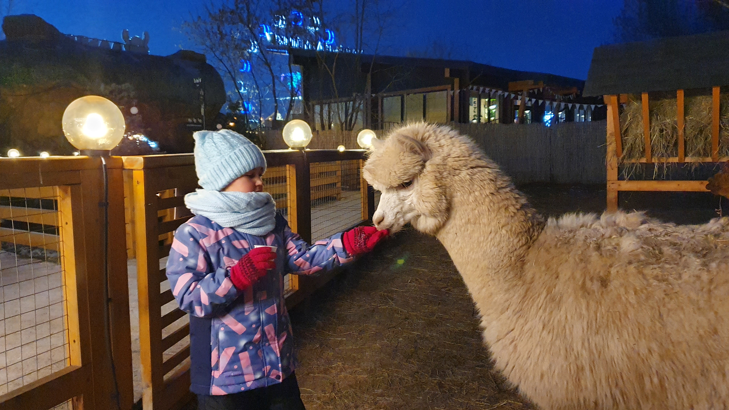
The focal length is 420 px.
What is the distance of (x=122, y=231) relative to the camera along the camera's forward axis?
96.5 inches

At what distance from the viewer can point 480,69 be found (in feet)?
66.6

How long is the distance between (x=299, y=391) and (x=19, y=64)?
1895 centimetres

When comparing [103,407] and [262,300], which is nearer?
[262,300]

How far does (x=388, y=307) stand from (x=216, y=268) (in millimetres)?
3225

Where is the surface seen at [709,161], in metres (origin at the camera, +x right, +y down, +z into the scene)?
(4.16, -0.53, 5.13)

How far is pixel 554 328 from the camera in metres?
1.92

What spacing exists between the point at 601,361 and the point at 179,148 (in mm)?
18696

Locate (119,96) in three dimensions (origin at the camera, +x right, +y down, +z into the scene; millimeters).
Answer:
(-10211, -4542, 17719)

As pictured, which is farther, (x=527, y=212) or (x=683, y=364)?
(x=527, y=212)

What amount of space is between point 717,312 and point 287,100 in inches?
975

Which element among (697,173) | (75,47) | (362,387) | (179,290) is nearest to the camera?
(179,290)

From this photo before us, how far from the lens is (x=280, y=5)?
21859 mm

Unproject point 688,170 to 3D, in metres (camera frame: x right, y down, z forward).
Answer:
(7.67, -0.83, 10.06)

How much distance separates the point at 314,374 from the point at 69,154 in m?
13.2

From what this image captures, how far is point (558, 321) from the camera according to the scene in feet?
6.29

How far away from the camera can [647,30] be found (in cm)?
2408

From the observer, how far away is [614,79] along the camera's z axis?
5246mm

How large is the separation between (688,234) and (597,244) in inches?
16.8

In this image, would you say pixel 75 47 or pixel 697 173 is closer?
pixel 697 173

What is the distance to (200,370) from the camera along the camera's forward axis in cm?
178

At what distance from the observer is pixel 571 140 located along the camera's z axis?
15461 mm

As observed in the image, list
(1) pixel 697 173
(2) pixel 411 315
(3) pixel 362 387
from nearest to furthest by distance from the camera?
1. (3) pixel 362 387
2. (2) pixel 411 315
3. (1) pixel 697 173
